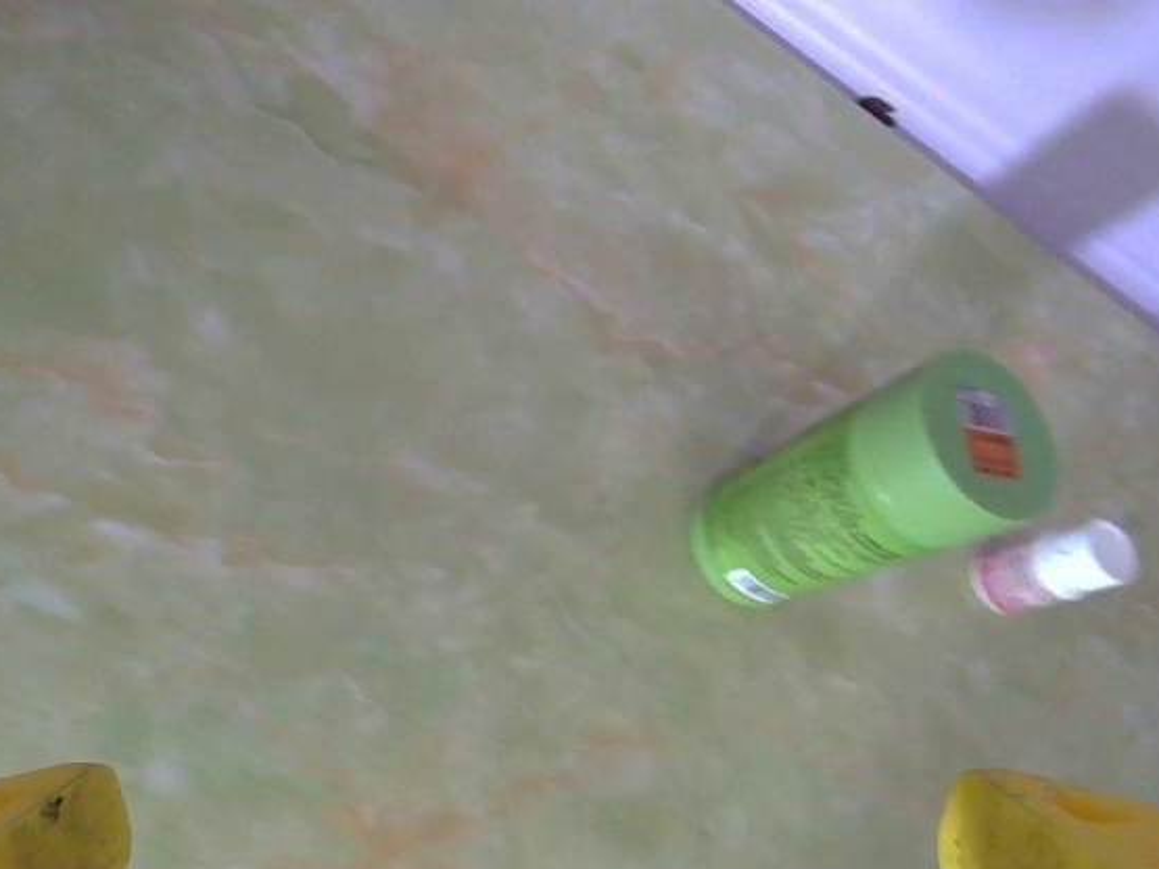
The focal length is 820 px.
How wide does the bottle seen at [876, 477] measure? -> About 1.8 inches.
